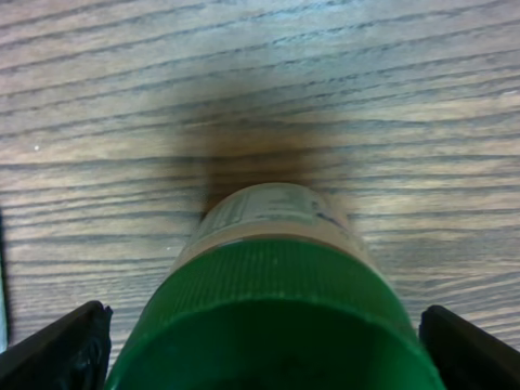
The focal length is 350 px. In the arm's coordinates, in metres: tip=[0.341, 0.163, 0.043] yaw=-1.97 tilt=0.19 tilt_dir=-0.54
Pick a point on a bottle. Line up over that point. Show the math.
Bottle: at (277, 293)
Where the gripper would land: (271, 250)
Gap right in the picture ≈ 0.000 m
Gap up in the picture ≈ 0.027 m (measured parallel to the ground, though from here the point appears below the landing spot)
Picture right, in the arm's axes = (cos(yaw), sin(yaw)) = (cos(-1.97), sin(-1.97)) = (-0.389, -0.921)
Picture up, in the arm's axes = (-sin(yaw), cos(yaw)) = (0.921, -0.389)
Move = gap right × picture right + gap up × picture up = 0.000 × (-0.389, -0.921) + 0.027 × (0.921, -0.389) = (0.025, -0.011) m
Target = tip + move = (0.341, 0.163) + (0.025, -0.011) = (0.366, 0.152) m
Distance to move = √(0.025² + (-0.011)²) = 0.027 m
Already lined up (within 0.02 m)? 0.027 ≥ 0.02, so no
